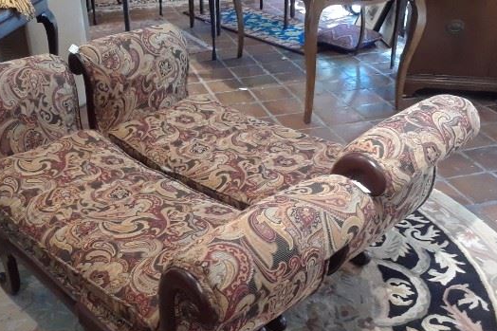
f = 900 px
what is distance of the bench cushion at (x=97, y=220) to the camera 91.9 inches or so.
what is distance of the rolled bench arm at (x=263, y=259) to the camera 73.0 inches or so.
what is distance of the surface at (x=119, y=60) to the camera 112.8 inches or so.
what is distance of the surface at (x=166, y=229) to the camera 89.8 inches or so.
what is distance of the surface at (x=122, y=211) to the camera 93.2 inches or so.
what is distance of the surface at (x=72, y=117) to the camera 112.7 inches or so.
